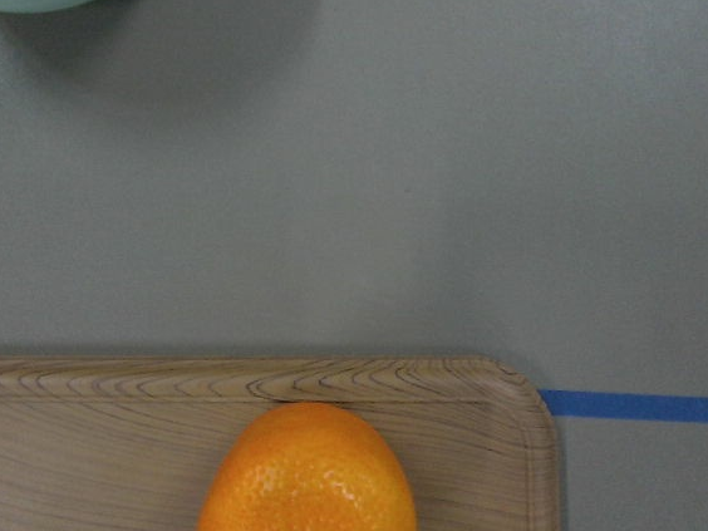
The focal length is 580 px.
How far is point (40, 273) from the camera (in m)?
0.24
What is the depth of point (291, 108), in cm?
24.3
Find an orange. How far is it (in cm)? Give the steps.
Pixel: (308, 470)
Edge pixels: (220, 466), (401, 466)
Size in pixels = 401 − 220 = 181 px
Physical size ≈ 5.9 cm
Depth = focal length × physical size ÷ size in pixels = 580 × 5.9 ÷ 181 = 18.9 cm
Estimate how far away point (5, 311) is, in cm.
23.9
